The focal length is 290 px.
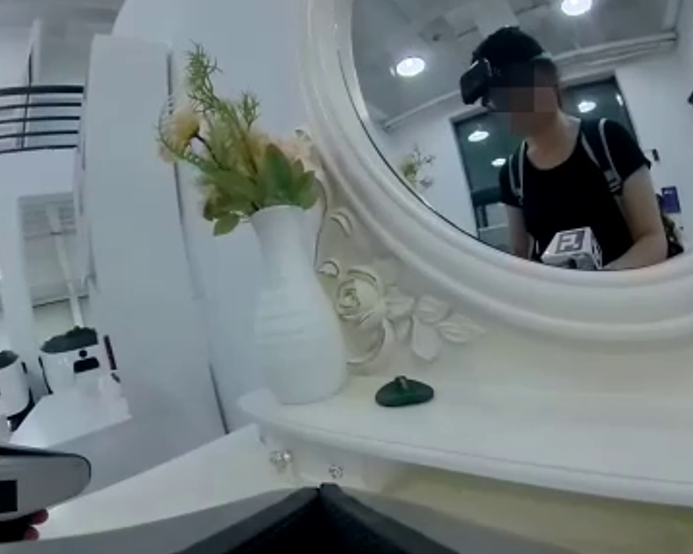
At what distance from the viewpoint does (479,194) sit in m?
0.266

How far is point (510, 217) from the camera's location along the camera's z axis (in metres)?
0.247

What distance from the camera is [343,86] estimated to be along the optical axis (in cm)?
34.0

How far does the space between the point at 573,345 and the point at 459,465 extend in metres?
0.137

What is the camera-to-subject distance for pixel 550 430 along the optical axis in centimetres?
15.7

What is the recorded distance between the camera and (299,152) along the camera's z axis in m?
0.312

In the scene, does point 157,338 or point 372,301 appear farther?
point 157,338

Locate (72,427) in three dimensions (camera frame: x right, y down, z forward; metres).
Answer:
(-0.706, 0.349, 0.500)

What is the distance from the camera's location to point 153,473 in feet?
0.965

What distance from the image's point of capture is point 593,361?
189 millimetres

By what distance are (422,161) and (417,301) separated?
0.468 ft

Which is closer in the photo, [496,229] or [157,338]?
[496,229]

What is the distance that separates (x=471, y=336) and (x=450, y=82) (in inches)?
9.86

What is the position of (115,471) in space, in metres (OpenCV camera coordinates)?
(-0.561, 0.444, 0.477)

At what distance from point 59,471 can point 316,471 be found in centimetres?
20.6

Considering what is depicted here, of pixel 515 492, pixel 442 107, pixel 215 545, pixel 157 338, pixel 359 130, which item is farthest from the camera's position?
pixel 157 338

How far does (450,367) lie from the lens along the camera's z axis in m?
0.270

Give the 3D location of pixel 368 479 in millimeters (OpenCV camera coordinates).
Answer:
(22, 172, 213)

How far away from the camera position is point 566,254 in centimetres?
21.1

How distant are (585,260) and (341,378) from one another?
24.0 centimetres

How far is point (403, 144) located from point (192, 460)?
48.5 centimetres

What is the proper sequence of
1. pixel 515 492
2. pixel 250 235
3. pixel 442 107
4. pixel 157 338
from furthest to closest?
1. pixel 157 338
2. pixel 250 235
3. pixel 442 107
4. pixel 515 492

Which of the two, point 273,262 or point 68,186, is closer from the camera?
point 273,262
